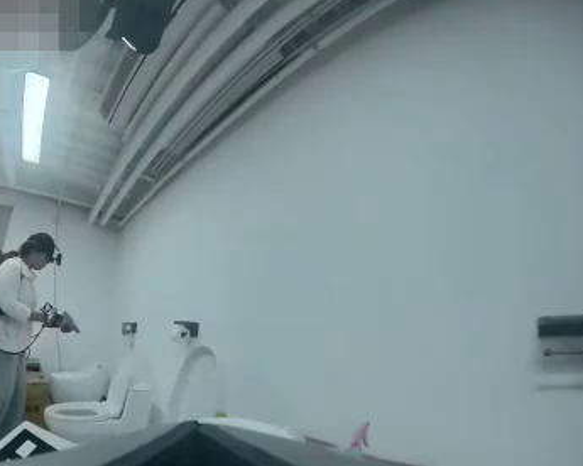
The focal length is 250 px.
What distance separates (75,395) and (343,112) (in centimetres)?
294.1

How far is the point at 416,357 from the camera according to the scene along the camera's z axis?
2.145ft

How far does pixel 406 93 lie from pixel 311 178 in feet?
1.571

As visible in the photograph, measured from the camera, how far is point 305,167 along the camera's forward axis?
112.2 cm

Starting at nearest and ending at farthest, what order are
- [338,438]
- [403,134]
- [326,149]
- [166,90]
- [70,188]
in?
[338,438] < [403,134] < [326,149] < [166,90] < [70,188]

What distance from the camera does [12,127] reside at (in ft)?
4.003

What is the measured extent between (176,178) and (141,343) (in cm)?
136.1

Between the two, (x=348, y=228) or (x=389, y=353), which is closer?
(x=389, y=353)

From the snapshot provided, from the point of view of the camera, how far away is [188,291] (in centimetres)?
139.3

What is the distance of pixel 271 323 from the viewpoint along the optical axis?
0.980 m

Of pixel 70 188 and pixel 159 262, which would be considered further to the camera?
pixel 70 188

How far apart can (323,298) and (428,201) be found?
450mm

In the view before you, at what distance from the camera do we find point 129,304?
6.320ft

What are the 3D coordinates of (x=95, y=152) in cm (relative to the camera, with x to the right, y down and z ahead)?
(-159.5, -79.5, 180.6)

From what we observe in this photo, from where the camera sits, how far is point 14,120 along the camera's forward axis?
1189 mm

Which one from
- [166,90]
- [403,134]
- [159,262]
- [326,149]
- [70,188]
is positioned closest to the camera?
[403,134]

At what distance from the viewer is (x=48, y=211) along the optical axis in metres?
2.010

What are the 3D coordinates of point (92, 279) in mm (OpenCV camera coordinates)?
(-2148, 410, 2202)

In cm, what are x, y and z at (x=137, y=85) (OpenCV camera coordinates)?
(-81.1, -91.6, 127.7)

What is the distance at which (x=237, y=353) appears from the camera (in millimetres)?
1031

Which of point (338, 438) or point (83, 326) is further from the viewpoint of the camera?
point (83, 326)

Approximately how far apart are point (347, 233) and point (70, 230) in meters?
2.842

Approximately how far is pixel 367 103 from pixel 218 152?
0.934 metres
